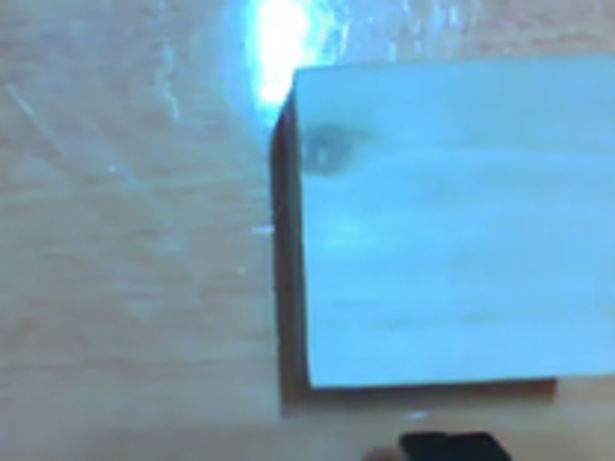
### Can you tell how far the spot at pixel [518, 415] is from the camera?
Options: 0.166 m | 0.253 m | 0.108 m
0.253 m

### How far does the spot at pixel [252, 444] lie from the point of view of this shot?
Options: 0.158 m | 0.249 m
0.249 m

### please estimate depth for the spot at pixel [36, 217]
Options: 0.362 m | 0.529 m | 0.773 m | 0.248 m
0.248 m

